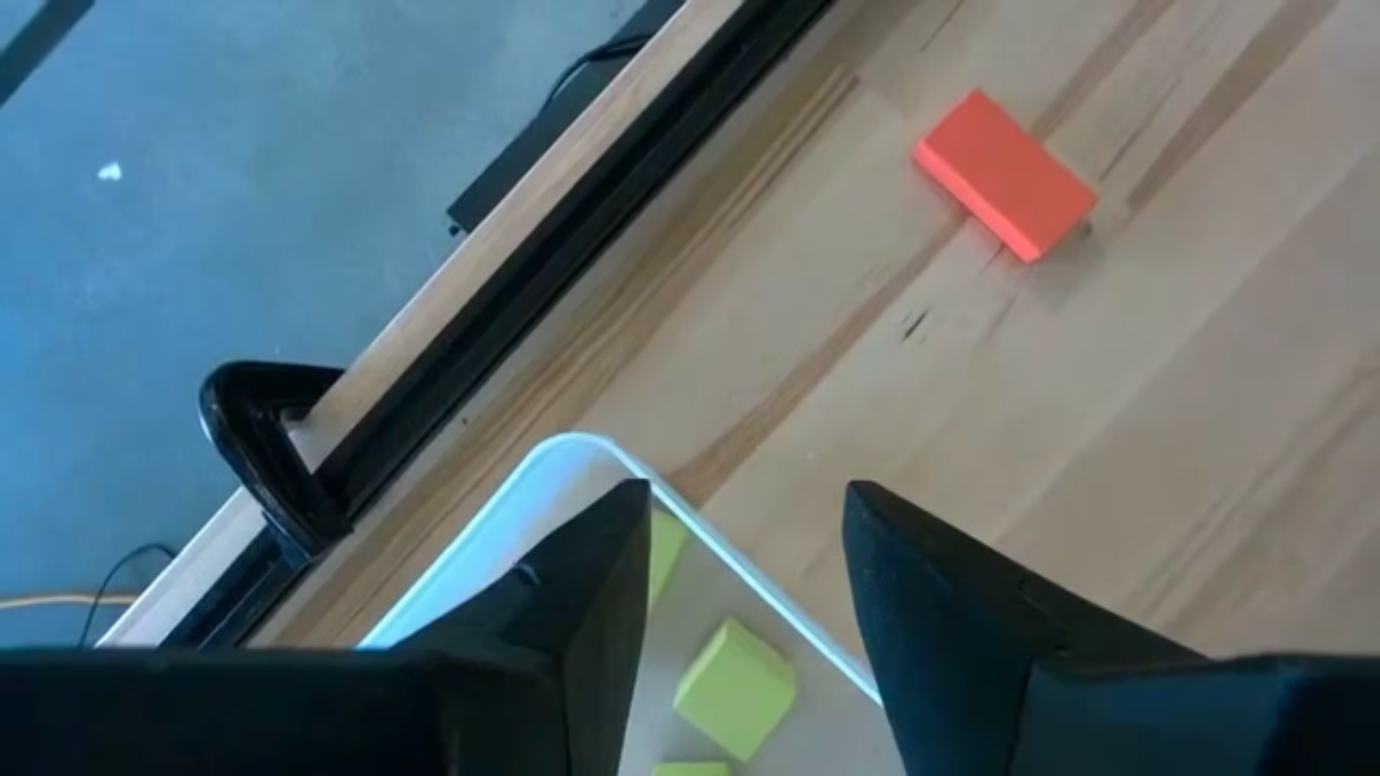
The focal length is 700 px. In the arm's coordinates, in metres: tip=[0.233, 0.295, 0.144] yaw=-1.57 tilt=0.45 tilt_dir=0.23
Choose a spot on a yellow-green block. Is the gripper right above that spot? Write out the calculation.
Yellow-green block: at (736, 693)
Going straight down, the gripper lands at: (767, 479)
Error right in the picture ≈ -0.010 m
Error up in the picture ≈ -0.069 m
Picture right, in the arm's axes = (cos(yaw), sin(yaw)) = (cos(-1.57), sin(-1.57)) = (0.001, -1.000)
Picture up, in the arm's axes = (-sin(yaw), cos(yaw)) = (1.000, 0.001)
Move = error right · picture right + error up · picture up = -0.010 · (0.001, -1.000) + (-0.069) · (1.000, 0.001) = (-0.069, 0.010) m
Goal = tip + move = (0.233, 0.295) + (-0.069, 0.010) = (0.164, 0.305) m
Length of the move = √((-0.069)² + 0.010²) = 0.070 m
Lined up (within 0.02 m)? 0.070 ≥ 0.02, so no
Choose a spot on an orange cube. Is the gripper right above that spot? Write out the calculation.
Orange cube: at (988, 162)
Going straight down, the gripper lands at: (767, 479)
Error right in the picture ≈ 0.081 m
Error up in the picture ≈ 0.115 m
Picture right, in the arm's axes = (cos(yaw), sin(yaw)) = (cos(-1.57), sin(-1.57)) = (0.001, -1.000)
Picture up, in the arm's axes = (-sin(yaw), cos(yaw)) = (1.000, 0.001)
Move = error right · picture right + error up · picture up = 0.081 · (0.001, -1.000) + 0.115 · (1.000, 0.001) = (0.115, -0.081) m
Goal = tip + move = (0.233, 0.295) + (0.115, -0.081) = (0.348, 0.214) m
Length of the move = √(0.115² + (-0.081)²) = 0.141 m
Lined up (within 0.02 m)? 0.141 ≥ 0.02, so no
